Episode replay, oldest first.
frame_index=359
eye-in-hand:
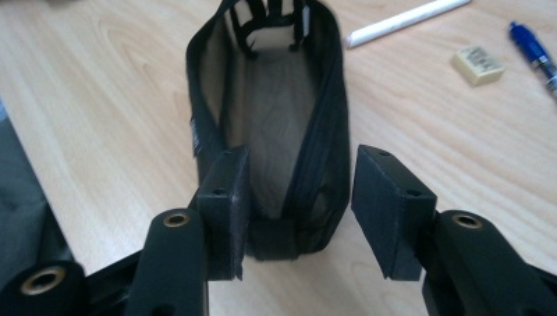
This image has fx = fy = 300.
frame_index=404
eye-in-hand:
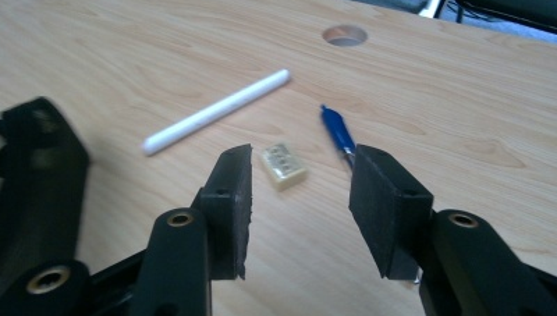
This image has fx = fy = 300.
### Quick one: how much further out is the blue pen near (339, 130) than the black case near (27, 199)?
9.2 cm

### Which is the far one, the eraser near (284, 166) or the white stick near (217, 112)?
the white stick

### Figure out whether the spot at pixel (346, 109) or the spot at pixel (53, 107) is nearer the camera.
the spot at pixel (53, 107)

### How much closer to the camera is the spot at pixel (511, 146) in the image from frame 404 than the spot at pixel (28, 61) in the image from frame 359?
9.3 cm

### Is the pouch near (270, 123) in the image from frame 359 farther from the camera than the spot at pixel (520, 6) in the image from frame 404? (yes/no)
no

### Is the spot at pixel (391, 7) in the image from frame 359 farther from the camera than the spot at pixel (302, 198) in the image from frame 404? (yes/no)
yes

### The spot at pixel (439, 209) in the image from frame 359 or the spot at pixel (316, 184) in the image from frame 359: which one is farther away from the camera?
the spot at pixel (439, 209) in the image from frame 359

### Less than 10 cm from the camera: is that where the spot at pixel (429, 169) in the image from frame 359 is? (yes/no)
no

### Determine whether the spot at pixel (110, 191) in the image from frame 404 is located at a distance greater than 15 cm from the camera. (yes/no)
yes

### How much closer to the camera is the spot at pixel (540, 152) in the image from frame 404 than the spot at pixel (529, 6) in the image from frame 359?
7.5 cm

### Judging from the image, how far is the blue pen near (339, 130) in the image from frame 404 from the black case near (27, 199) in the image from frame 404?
19.2 cm

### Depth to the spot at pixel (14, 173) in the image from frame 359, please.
26.4 cm

